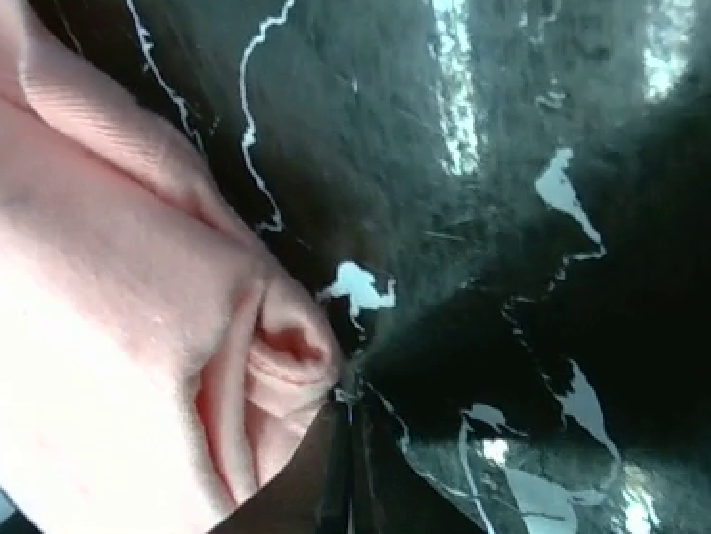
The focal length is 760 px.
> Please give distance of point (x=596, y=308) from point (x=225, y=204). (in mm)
The distance is about 67 millimeters.
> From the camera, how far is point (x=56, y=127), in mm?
Point (x=56, y=127) sits about 136 millimeters away.
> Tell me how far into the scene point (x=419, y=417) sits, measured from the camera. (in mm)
I'd say 135 millimeters.
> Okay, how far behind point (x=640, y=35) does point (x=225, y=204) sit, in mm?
Point (x=225, y=204) sits 60 millimeters further back.
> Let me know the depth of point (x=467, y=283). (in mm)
Depth: 106 millimeters.
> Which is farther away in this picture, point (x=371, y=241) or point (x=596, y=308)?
Point (x=371, y=241).
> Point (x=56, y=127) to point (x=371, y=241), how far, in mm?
63 millimeters or so.
